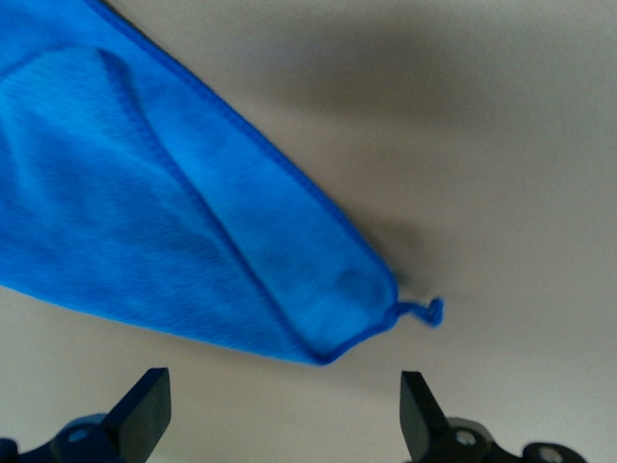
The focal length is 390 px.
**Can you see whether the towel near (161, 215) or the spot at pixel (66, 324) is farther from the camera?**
The spot at pixel (66, 324)

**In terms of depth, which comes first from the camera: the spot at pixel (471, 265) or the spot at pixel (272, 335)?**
The spot at pixel (471, 265)

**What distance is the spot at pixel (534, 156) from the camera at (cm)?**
16.6 cm

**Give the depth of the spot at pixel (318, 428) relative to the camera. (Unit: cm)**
28.6 cm

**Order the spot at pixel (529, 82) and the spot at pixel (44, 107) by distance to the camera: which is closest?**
The spot at pixel (529, 82)

